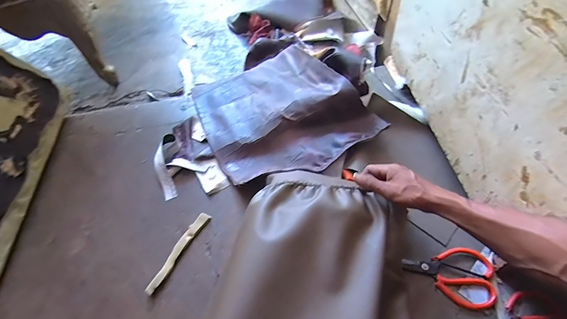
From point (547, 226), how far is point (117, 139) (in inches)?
34.62

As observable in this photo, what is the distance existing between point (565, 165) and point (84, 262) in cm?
81.3

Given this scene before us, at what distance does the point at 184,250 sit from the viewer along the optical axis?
1.977 ft

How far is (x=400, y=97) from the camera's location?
2.516 ft

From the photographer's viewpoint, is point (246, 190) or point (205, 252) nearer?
point (205, 252)

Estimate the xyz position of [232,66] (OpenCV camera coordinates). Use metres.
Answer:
(-0.192, -0.351, 1.111)

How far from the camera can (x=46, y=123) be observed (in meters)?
0.76

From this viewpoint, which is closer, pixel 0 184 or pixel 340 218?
pixel 340 218

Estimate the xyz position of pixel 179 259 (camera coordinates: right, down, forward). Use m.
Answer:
(-0.210, 0.202, 0.593)

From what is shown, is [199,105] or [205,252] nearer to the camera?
[205,252]

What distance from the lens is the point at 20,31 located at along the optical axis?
874mm

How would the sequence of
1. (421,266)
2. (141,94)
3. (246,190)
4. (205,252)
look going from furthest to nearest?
(141,94) > (246,190) > (205,252) > (421,266)

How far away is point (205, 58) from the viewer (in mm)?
1161

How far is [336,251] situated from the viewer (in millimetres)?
476

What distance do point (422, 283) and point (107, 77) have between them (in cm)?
117.1

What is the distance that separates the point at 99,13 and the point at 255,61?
0.91m

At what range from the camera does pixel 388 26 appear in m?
0.89

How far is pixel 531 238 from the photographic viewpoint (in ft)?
1.18

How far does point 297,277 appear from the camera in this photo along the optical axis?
0.47m

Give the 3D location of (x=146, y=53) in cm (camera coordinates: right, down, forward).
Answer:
(-58.1, -45.2, 124.7)

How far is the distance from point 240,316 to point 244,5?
4.294 ft

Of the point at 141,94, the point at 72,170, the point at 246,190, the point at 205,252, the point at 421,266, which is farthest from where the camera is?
the point at 141,94

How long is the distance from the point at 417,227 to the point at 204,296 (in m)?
0.44
